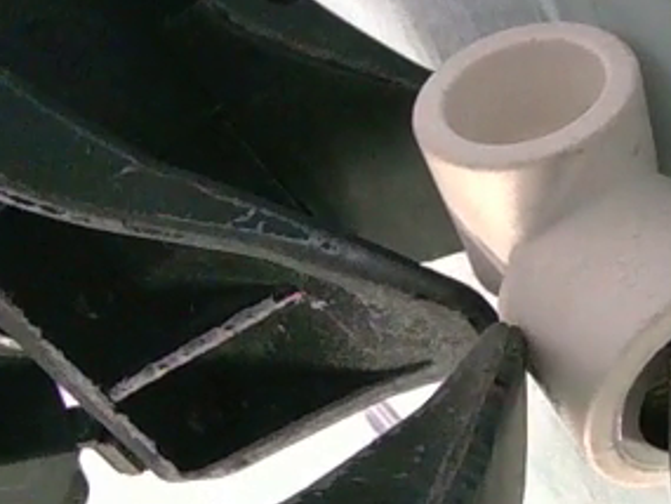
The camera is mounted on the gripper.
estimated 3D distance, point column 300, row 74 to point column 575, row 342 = 3.8 inches
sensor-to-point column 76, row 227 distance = 7.6 inches
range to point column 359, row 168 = 8.4 inches
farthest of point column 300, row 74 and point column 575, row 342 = point column 300, row 74
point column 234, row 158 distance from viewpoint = 8.8 inches
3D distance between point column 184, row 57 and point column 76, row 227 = 1.8 inches
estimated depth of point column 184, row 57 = 8.7 inches
